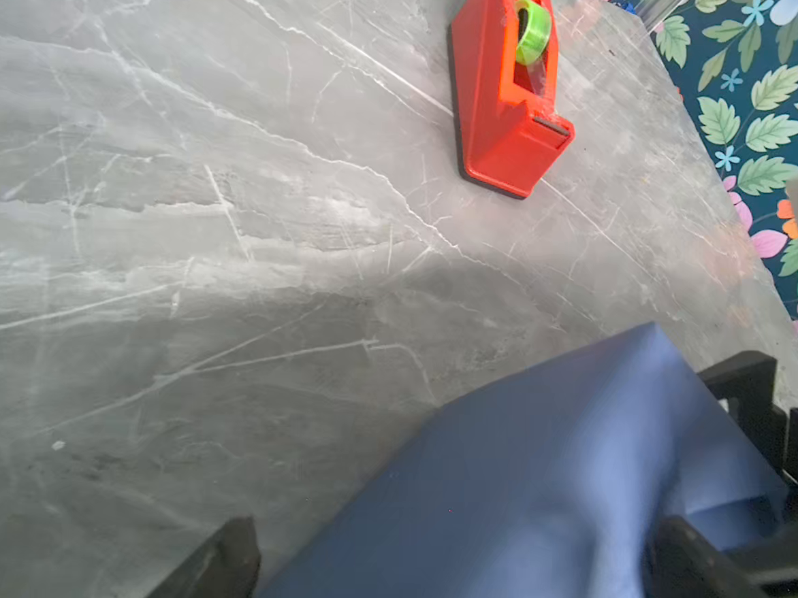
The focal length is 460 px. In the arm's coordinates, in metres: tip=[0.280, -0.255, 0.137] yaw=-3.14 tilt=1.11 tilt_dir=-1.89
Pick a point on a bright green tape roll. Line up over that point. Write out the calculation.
Bright green tape roll: at (534, 16)
Where the gripper would land: (285, 566)
Offset right in the picture ≈ 0.091 m
Offset up in the picture ≈ 0.315 m
Picture right, in the arm's axes = (cos(yaw), sin(yaw)) = (cos(-3.14), sin(-3.14)) = (-1.000, -0.002)
Picture up, in the arm's axes = (-sin(yaw), cos(yaw)) = (0.002, -1.000)
Move = offset right × picture right + offset up × picture up = 0.091 × (-1.000, -0.002) + 0.315 × (0.002, -1.000) = (-0.090, -0.315) m
Target = tip + move = (0.280, -0.255) + (-0.090, -0.315) = (0.190, -0.570) m
Length of the move = √((-0.090)² + (-0.315)²) = 0.328 m
Lined up to begin with (within 0.02 m)? 0.328 ≥ 0.02, so no
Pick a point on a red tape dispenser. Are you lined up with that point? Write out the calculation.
Red tape dispenser: at (515, 135)
Where the gripper would land: (285, 566)
Offset right in the picture ≈ 0.090 m
Offset up in the picture ≈ 0.230 m
Picture right, in the arm's axes = (cos(yaw), sin(yaw)) = (cos(-3.14), sin(-3.14)) = (-1.000, -0.002)
Picture up, in the arm's axes = (-sin(yaw), cos(yaw)) = (0.002, -1.000)
Move = offset right × picture right + offset up × picture up = 0.090 × (-1.000, -0.002) + 0.230 × (0.002, -1.000) = (-0.090, -0.230) m
Target = tip + move = (0.280, -0.255) + (-0.090, -0.230) = (0.190, -0.485) m
Length of the move = √((-0.090)² + (-0.230)²) = 0.247 m
Lined up (within 0.02 m)? 0.247 ≥ 0.02, so no
